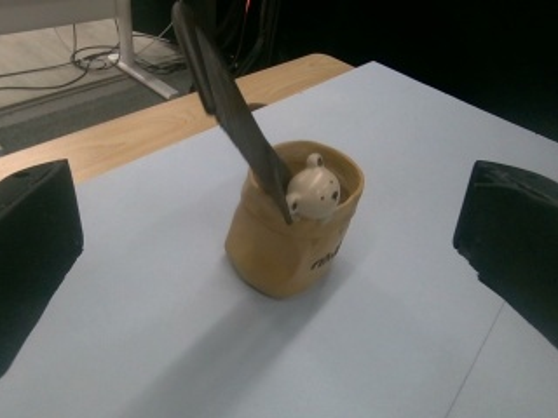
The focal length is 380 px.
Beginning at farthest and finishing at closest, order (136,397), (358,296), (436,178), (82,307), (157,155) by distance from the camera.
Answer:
1. (436,178)
2. (157,155)
3. (358,296)
4. (82,307)
5. (136,397)

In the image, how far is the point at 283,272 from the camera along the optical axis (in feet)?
0.780

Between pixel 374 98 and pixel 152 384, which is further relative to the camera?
pixel 374 98

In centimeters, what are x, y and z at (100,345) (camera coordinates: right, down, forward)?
(-10.4, 8.0, 20.9)

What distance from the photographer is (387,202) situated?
1.182 ft

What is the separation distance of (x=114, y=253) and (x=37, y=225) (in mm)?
206

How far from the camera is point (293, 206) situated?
19.3 cm

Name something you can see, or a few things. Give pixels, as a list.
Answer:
- black comb [229,98]

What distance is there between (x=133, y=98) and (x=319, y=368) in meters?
1.634

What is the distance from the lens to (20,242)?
0.202 feet

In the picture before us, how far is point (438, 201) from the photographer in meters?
0.376

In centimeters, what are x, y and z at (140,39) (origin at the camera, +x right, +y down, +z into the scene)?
(-76.9, -94.5, 201.9)

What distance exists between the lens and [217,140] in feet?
1.259

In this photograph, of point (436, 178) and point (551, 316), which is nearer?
point (551, 316)

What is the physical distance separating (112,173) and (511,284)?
310 mm

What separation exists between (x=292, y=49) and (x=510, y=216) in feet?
4.683

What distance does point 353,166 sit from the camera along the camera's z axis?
0.254 metres

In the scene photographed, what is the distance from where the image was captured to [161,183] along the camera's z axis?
12.59 inches
